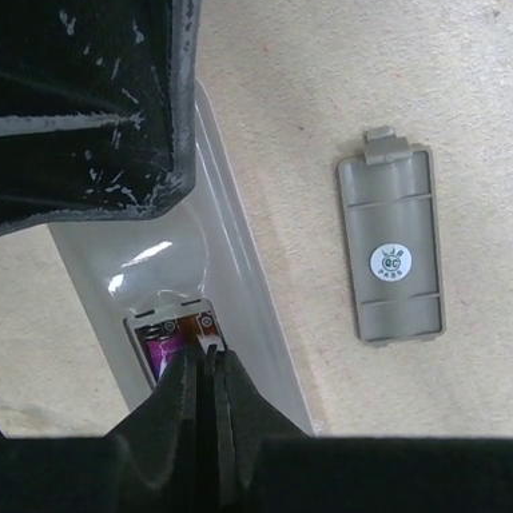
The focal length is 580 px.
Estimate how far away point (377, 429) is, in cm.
18.2
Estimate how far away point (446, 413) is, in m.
0.178
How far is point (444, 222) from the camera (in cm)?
15.6
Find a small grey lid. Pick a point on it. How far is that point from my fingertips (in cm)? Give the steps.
Where the fingertips would meet: pixel (207, 349), depth ≈ 14.8 cm
Small grey lid: pixel (386, 174), depth ≈ 14.9 cm
Forward = object depth - fingertip depth = 14.9 - 14.8 = 0.1 cm
Right of the fingertips ≈ 4.6 cm
Down from the fingertips ≈ -4.5 cm
Distance = sqrt(forward^2 + right^2 + down^2) = sqrt(0.1^2 + 4.6^2 + (-4.5)^2) = 6.4 cm
